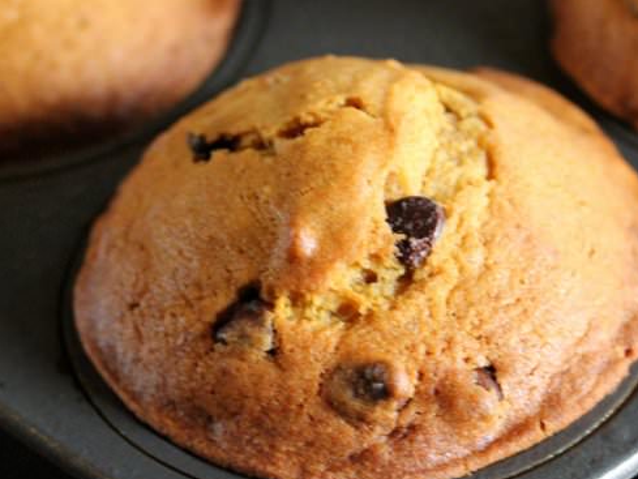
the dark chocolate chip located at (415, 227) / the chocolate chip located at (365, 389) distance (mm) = 21
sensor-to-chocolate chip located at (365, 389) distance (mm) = 201
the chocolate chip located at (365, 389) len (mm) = 10
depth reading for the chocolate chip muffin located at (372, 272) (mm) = 205
